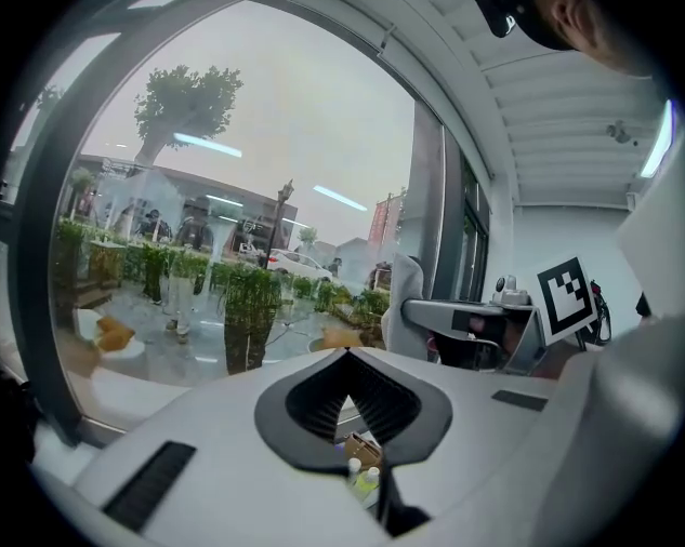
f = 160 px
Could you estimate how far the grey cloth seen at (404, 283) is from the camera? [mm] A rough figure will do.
192
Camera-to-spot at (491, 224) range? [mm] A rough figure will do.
1312
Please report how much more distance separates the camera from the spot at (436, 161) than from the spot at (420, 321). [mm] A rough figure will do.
774
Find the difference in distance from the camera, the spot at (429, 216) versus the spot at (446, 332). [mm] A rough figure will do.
804
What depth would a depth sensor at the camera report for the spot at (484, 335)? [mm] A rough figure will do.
120
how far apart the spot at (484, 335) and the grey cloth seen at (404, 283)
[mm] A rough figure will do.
104
